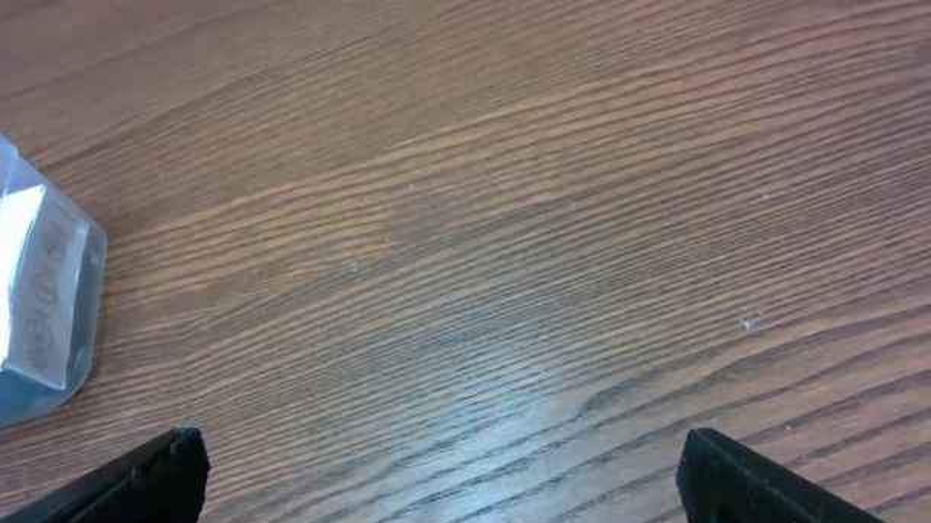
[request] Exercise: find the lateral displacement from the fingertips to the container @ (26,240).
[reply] For the container: 19.2 centimetres left.
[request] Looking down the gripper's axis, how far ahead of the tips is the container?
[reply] The container is 14.3 centimetres ahead.
